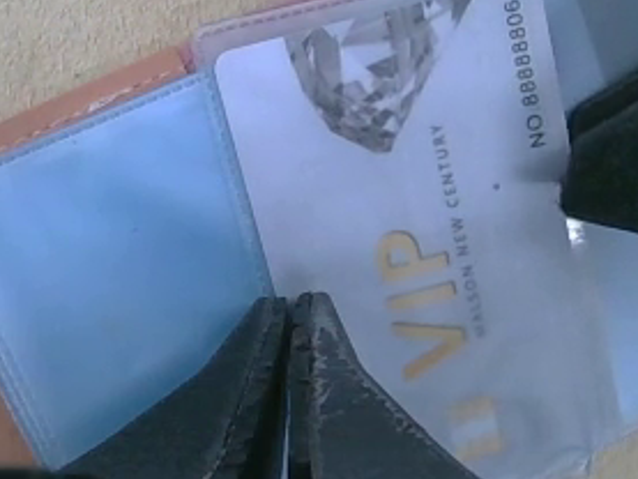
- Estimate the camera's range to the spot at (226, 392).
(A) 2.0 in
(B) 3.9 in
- B
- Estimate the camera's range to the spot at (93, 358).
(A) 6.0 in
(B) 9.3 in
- A
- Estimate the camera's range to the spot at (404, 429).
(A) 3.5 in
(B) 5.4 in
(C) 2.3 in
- A
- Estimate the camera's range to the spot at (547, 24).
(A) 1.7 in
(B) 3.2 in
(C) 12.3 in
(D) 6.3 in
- D
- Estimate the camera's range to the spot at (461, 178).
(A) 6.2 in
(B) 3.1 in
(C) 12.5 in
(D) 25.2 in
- A
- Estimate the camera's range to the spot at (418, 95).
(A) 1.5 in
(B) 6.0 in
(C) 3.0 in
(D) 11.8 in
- B
